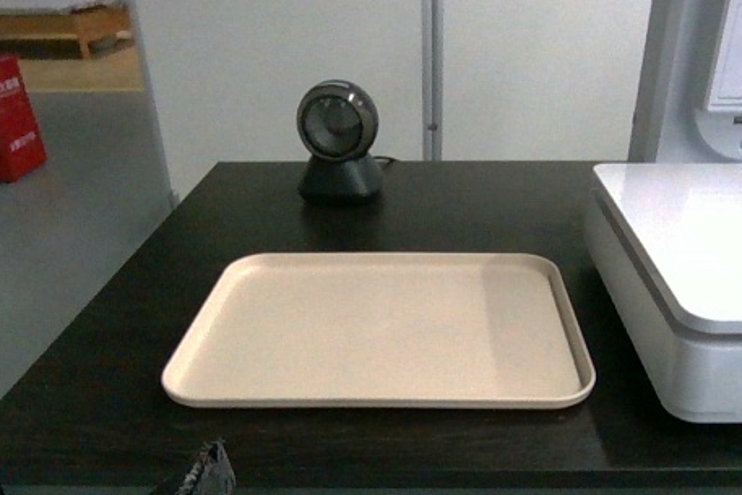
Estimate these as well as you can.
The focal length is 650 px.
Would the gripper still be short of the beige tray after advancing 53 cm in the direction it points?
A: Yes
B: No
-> B
